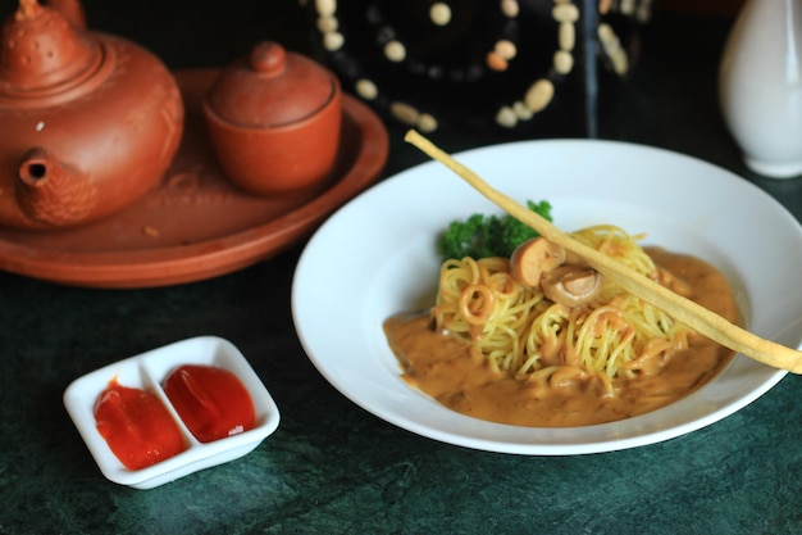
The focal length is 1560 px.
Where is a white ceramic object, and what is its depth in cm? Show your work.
Pixel: (151, 380)
Edges: (74, 421), (272, 398)
Span in the image = √((272 − 74)² + (421 − 398)²) = 199 px
Real span ≈ 9.4 cm
Distance = focal length × real span ÷ span in the image = 1560 × 9.4 ÷ 199 = 73.7 cm
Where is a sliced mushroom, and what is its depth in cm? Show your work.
Pixel: (572, 285)
Edges: (541, 286), (601, 284)
Span in the image = √((601 − 541)² + (286 − 284)²) = 60 px
Real span ≈ 2.9 cm
Distance = focal length × real span ÷ span in the image = 1560 × 2.9 ÷ 60 = 75.4 cm
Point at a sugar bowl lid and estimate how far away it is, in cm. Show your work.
Pixel: (270, 87)
Edges: (206, 96), (336, 81)
Span in the image = √((336 − 206)² + (96 − 81)²) = 131 px
Real span ≈ 7.2 cm
Distance = focal length × real span ÷ span in the image = 1560 × 7.2 ÷ 131 = 85.7 cm
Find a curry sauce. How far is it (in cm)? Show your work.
Pixel: (564, 389)
Edges: (410, 384), (730, 350)
Span in the image = √((730 − 410)² + (384 − 350)²) = 322 px
Real span ≈ 15.3 cm
Distance = focal length × real span ÷ span in the image = 1560 × 15.3 ÷ 322 = 74.1 cm
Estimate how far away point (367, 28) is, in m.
0.94
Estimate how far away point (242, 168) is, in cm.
87.4
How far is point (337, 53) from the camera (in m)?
0.96
